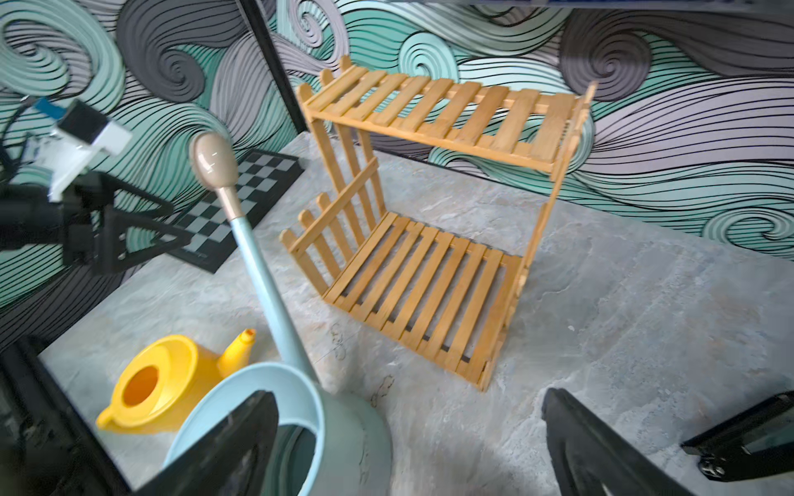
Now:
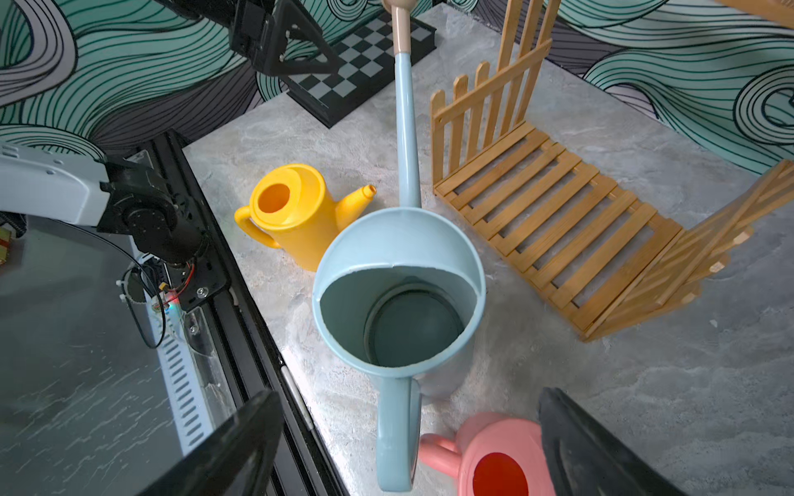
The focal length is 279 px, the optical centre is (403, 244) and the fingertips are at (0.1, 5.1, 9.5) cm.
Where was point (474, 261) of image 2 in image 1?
[315, 407]
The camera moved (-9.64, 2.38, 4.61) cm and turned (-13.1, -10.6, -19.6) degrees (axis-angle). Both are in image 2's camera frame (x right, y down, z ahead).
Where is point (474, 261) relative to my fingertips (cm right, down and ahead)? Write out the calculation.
Same point in image 1: (315, 407)
Lens distortion: small
Without the rotation = (315, 407) rotated by (13.1, 10.6, 19.6) degrees = (341, 301)
Disparity in x = 341 - 474 = -133 px
Pixels from centre = 341 - 403 = -62 px
Depth = (focal length × move right - pixels from centre × move ahead) / disparity = (279 × (-9.64) - (-62) × 4.61) / (-133) = (-2689.56 - (-285.82)) / (-133) = -2403.74 / (-133) = 18.1 cm
Right of the camera = (x - centre x) × depth / focal length = (474 - 403) × 18.1 / 279 = 4.6 cm
Down from the camera = (y - centre y) × depth / focal length = (261 - 244) × 18.1 / 279 = 1.1 cm
From the fingertips = (right, down, depth) - fingertips = (4.6, 1.1, 18.1) - (0.1, 5.1, 9.5) = (4.5, -4.0, 8.6) cm
Would the fingertips close on that exact spot? no
